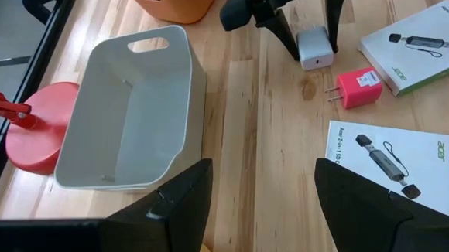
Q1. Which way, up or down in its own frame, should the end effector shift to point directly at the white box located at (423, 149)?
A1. down

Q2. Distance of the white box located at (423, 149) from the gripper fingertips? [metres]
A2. 0.217 m

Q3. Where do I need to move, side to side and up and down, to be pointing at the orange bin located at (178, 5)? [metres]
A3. 0.115 m left / 0.102 m up

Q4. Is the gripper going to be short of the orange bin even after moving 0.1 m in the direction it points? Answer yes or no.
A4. yes

